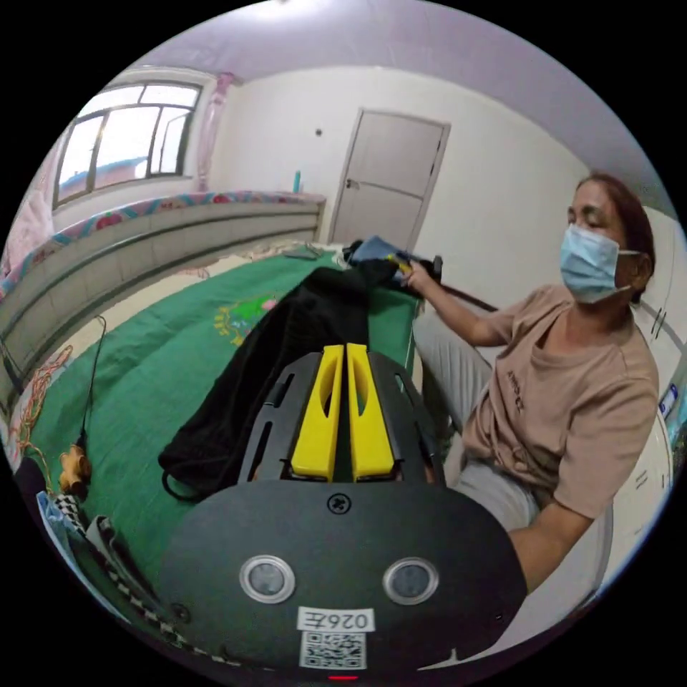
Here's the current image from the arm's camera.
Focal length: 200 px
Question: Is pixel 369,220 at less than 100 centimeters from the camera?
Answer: no

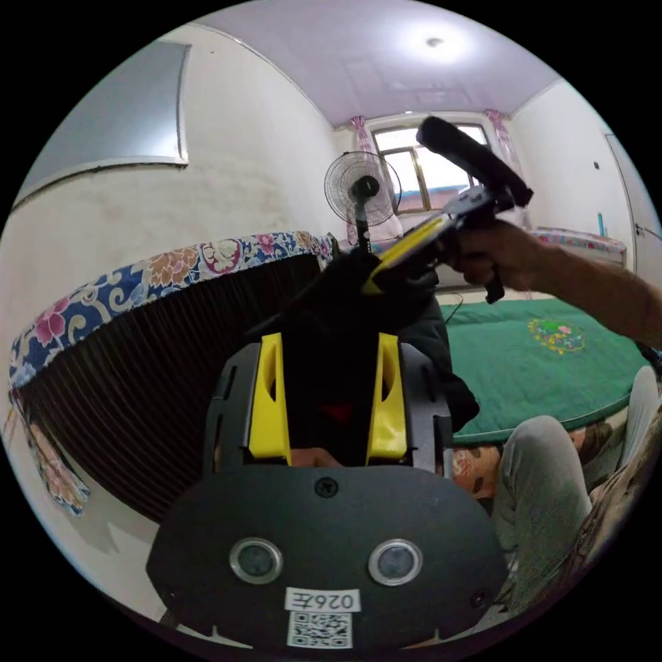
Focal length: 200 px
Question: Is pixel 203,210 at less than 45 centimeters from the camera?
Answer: no

